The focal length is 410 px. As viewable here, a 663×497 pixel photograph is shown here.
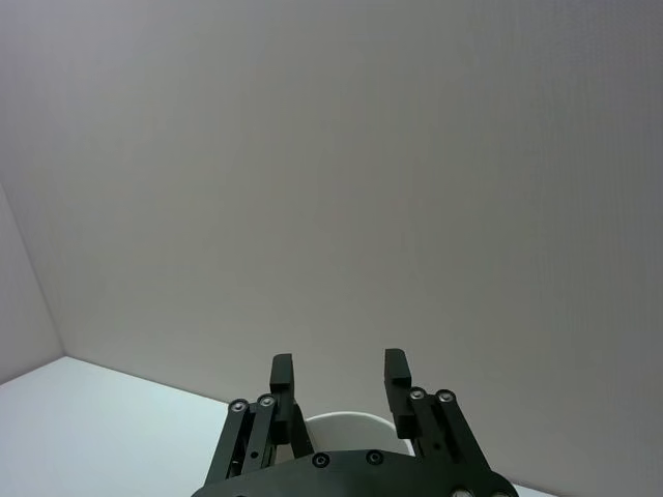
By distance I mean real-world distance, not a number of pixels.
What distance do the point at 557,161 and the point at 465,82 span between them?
0.072m

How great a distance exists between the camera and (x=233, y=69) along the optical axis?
348 mm

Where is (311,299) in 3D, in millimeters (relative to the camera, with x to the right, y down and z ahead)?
(-16, 47, 377)

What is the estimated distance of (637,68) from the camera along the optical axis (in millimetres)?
201

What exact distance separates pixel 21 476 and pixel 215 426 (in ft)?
0.663

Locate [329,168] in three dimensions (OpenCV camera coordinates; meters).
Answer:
(0.001, -0.064, 0.323)

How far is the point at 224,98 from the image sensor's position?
14.34 inches

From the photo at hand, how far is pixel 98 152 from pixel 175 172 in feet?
0.475

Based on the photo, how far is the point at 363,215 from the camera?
31.8 centimetres

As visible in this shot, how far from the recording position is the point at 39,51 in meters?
0.509

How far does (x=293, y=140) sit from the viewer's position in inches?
13.18

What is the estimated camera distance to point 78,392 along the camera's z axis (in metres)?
0.593

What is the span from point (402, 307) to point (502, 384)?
90 mm

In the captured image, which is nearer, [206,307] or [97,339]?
[206,307]

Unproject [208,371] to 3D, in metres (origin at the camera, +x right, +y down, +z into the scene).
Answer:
(-0.150, 0.154, 0.510)

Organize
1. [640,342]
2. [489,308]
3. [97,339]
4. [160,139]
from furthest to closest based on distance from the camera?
1. [97,339]
2. [160,139]
3. [489,308]
4. [640,342]

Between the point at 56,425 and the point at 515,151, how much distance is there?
1.988 feet

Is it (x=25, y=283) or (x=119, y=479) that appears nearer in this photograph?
(x=119, y=479)

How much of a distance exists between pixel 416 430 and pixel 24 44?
66.6 cm

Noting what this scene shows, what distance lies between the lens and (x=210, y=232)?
431 millimetres

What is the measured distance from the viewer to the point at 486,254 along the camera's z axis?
271 millimetres

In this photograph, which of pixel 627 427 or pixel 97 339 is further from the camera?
pixel 97 339

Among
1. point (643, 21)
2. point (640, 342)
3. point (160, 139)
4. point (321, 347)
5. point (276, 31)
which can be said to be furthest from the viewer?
point (160, 139)
